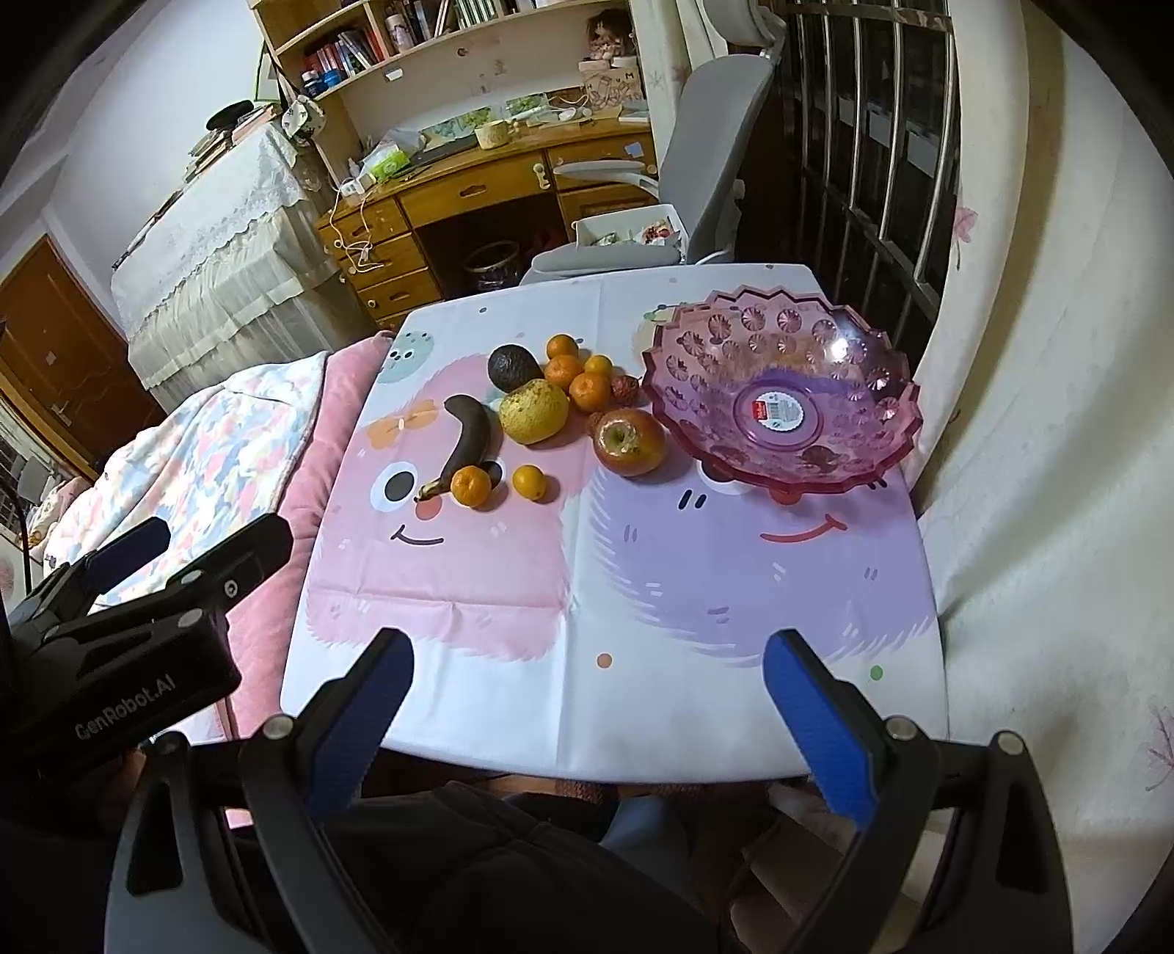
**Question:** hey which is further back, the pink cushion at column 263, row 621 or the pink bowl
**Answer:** The pink cushion

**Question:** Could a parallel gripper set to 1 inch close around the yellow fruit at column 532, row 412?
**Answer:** No

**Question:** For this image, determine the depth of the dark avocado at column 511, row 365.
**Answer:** About 19 inches

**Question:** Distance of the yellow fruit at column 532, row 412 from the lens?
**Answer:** About 17 inches

